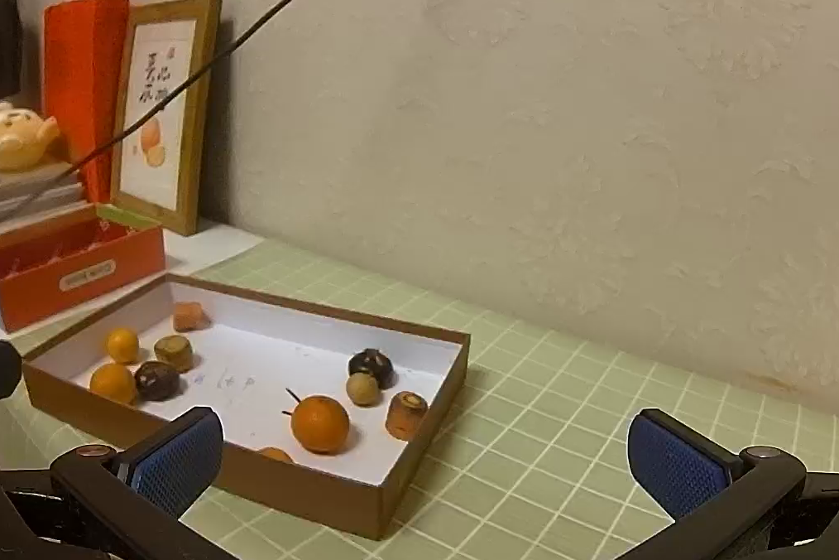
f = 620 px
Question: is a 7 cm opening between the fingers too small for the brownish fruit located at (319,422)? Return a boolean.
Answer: False

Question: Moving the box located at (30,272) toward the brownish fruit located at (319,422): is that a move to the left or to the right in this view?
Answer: Right.

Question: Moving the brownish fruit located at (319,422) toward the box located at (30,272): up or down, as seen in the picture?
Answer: Up.

